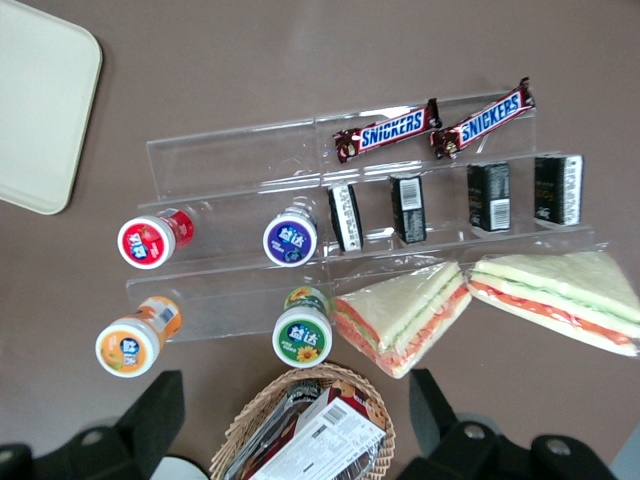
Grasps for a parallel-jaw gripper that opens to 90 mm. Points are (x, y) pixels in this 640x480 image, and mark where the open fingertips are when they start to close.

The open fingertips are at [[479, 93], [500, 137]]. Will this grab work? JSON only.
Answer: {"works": true}

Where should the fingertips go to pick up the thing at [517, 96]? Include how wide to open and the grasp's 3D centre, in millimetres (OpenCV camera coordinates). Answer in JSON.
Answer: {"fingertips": [[465, 100], [492, 143]], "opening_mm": 68, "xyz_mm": [207, -159, 515]}

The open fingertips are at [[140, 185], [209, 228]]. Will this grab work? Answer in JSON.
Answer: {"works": false, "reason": "slips"}

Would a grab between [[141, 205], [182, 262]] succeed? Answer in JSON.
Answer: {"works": true}

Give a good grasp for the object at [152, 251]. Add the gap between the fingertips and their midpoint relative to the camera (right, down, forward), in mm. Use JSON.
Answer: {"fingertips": [[123, 216], [190, 259]], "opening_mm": 88, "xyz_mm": [-188, -3, 430]}

